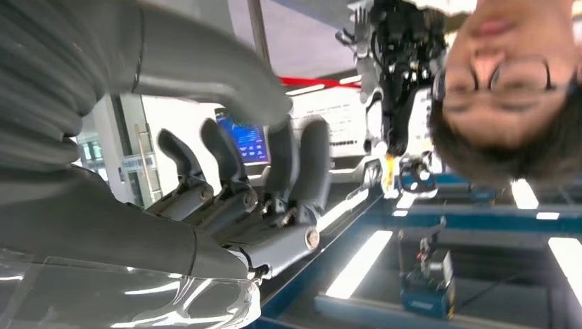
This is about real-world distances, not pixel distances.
The spot at (254, 162) and the spot at (424, 76) are 7.3 metres apart.
In this image, the depth of the spot at (254, 162) is roughly 8.9 metres.
Measured in 3D, the distance from the spot at (424, 77) to the spot at (423, 125) is 0.3 metres.
The spot at (424, 76) appears at a camera distance of 1.8 metres.
The depth of the spot at (423, 125) is 1.7 metres.
